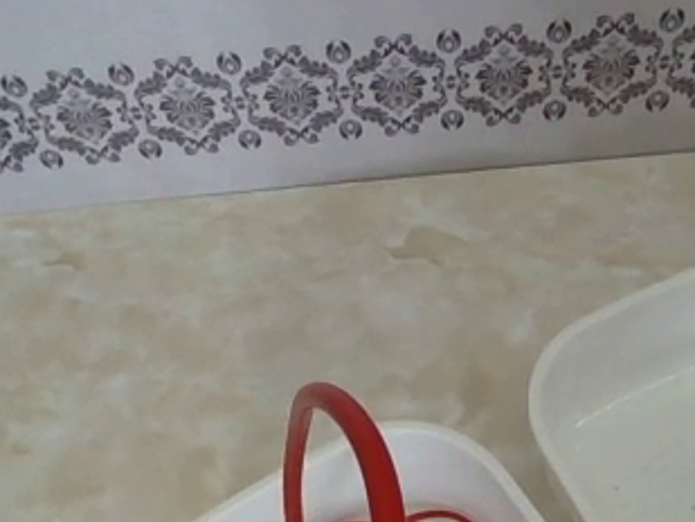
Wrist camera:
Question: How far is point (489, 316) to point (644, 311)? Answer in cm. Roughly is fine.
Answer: 10 centimeters

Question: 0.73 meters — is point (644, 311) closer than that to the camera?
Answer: yep

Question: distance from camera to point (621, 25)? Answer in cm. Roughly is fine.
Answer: 47 centimeters

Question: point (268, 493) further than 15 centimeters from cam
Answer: yep

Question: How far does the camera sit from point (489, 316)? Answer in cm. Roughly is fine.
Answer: 48 centimeters

